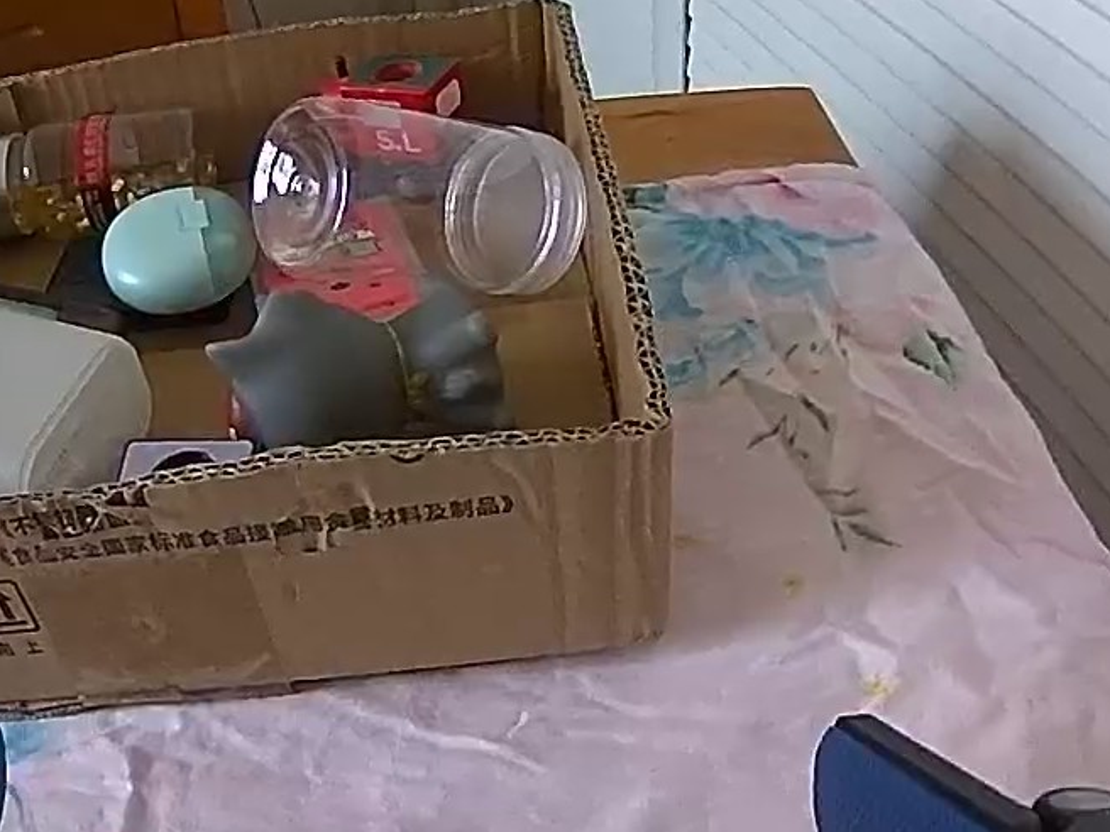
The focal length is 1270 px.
Operator: Pushed sideways the long way to the frame's border, which border does the cardboard box located at (188, 587) hit, left or right?
A. left
B. right
Robot: B.
Operator: To bring the cardboard box located at (188, 587) to the middle of the view, should the image content be dragged right or left?
A. right
B. left
Robot: A.
